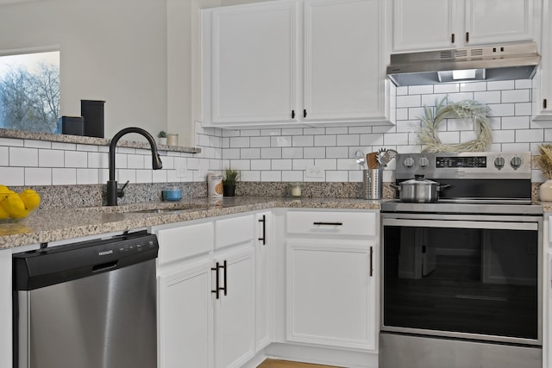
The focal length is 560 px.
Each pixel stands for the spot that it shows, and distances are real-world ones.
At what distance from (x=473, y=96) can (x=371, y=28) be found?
75cm

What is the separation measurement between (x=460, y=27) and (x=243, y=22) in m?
1.31

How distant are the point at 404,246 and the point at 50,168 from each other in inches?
69.3

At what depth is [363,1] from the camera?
3.26 m

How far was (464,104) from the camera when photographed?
10.9 feet

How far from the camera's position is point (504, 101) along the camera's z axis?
3.29m

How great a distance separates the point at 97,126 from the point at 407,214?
5.35ft

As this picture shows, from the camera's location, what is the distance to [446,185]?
3320 mm

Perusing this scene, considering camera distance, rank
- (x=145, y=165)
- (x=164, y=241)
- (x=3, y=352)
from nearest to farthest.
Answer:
(x=3, y=352), (x=164, y=241), (x=145, y=165)

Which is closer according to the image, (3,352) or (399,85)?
(3,352)

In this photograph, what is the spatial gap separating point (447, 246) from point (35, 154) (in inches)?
78.4

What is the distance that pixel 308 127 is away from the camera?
3.66 metres

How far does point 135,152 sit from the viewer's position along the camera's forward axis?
9.84ft

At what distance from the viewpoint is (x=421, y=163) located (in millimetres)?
3396

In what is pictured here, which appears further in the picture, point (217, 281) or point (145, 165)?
point (145, 165)

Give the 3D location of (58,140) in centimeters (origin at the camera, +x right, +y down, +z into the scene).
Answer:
(-95, -19, 243)

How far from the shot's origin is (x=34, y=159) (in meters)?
2.34

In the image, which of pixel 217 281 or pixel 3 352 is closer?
pixel 3 352

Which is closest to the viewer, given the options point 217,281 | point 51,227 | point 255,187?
point 51,227

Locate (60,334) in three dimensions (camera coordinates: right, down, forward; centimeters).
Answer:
(-56, 39, 146)

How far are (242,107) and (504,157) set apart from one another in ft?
5.23

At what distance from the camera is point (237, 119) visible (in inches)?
139

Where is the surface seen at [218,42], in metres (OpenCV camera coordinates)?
(-0.37, -0.91, 3.58)
